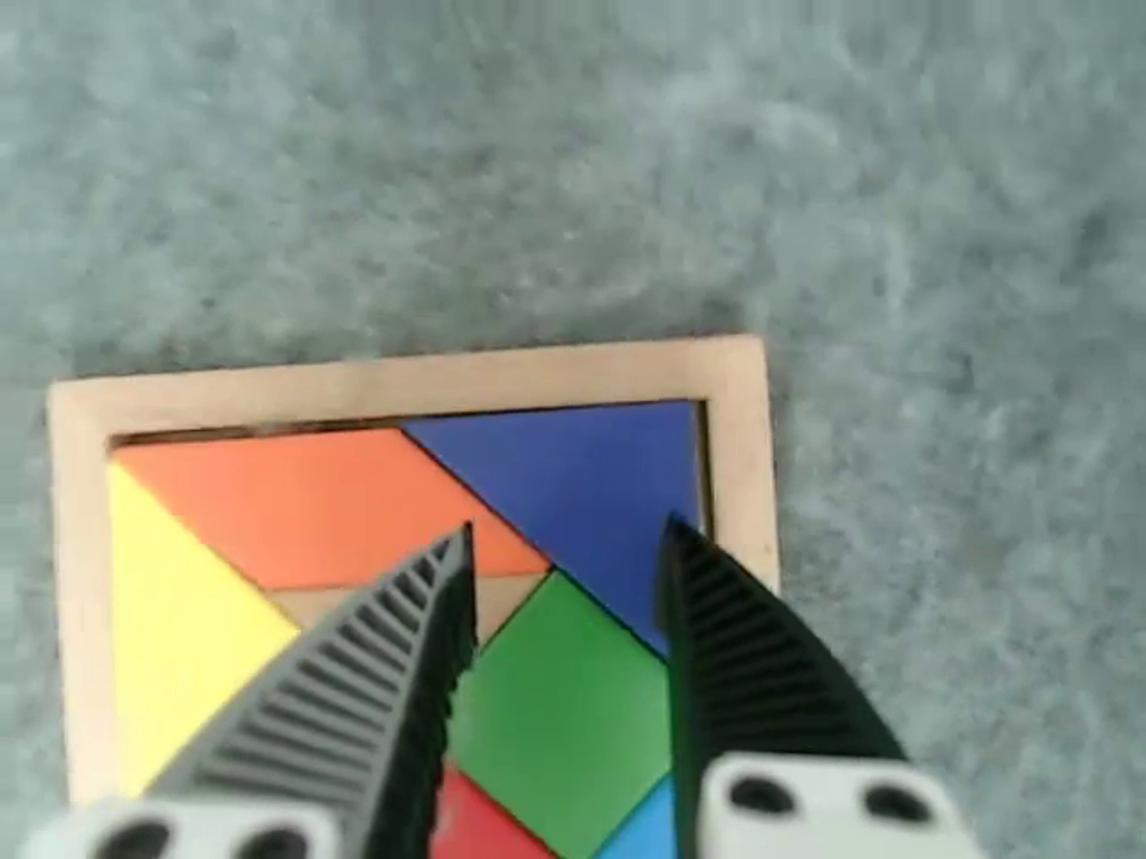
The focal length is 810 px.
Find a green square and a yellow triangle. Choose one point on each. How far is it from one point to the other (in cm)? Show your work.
Green square: at (563, 689), depth ≈ 13.3 cm
Yellow triangle: at (171, 646), depth ≈ 13.5 cm
Offset across the image ≈ 6.5 cm
Depth offset = 13.5 - 13.3 = 0.2 cm
Total distance = sqrt(offset across the image^2 + depth offset^2) = sqrt(6.5^2 + 0.2^2) = 6.5 cm
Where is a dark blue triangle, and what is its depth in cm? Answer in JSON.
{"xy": [575, 467], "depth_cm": 13.4}
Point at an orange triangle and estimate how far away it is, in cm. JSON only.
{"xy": [305, 501], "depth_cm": 13.4}
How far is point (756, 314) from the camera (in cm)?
13.8
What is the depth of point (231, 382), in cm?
13.7
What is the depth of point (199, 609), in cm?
13.5
